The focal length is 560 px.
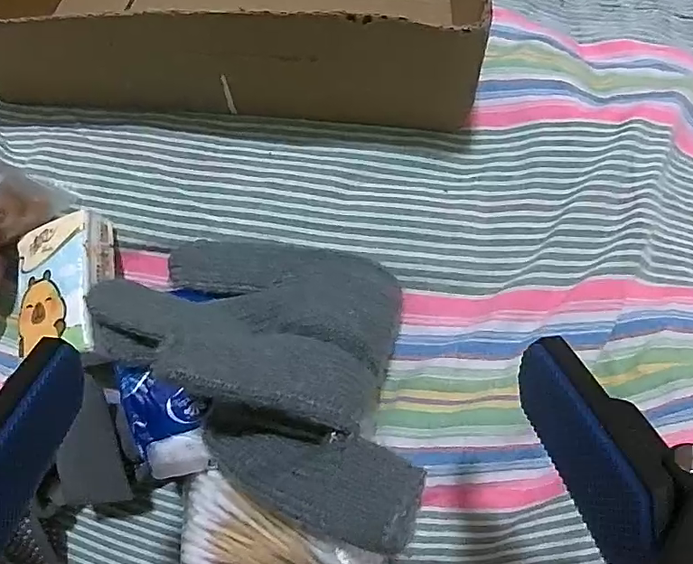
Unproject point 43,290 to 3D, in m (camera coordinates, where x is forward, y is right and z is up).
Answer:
(0.209, -0.125, -0.008)

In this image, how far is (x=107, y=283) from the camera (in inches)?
8.02

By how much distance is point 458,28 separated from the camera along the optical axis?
0.629 ft

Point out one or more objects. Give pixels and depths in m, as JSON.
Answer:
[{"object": "striped blanket", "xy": [626, 169], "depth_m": 0.232}, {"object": "blue-and-white packet", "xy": [161, 408], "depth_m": 0.190}, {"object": "cardboard box", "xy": [238, 61], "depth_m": 0.218}]

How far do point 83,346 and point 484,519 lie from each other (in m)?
0.165

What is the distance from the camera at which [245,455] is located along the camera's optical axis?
0.551 ft

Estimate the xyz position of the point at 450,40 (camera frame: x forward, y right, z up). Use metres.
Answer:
(0.196, 0.041, 0.091)

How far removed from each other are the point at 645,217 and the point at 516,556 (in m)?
0.152

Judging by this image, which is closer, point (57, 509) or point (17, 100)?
point (57, 509)

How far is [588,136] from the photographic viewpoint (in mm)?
240

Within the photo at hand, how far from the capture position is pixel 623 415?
88 mm

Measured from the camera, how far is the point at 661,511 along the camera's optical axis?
0.068m

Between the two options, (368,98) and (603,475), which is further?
(368,98)

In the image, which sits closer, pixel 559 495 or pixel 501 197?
pixel 559 495

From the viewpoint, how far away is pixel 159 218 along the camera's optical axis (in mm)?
237

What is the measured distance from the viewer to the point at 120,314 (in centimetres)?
19.1

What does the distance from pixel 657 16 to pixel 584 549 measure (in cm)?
32.9

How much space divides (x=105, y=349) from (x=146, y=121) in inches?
4.73
